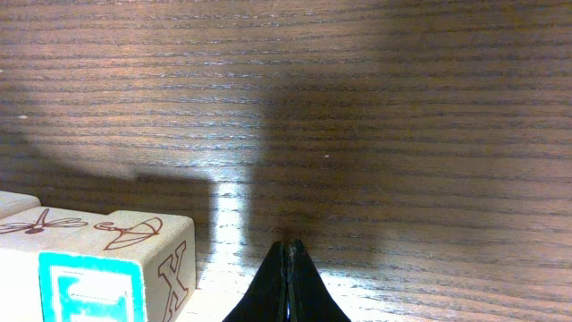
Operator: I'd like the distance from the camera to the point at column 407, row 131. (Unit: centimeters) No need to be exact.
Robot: About 9 centimeters from the camera.
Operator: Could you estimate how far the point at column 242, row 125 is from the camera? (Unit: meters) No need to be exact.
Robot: The point at column 242, row 125 sits about 0.09 meters away.
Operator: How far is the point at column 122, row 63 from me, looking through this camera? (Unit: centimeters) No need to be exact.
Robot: Maybe 9 centimeters.
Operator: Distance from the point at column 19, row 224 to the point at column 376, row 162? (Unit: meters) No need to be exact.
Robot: I'd say 0.11 meters.
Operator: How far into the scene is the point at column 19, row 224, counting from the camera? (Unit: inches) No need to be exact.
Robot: The depth is 4 inches.
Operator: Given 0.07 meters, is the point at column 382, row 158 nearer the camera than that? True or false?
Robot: False
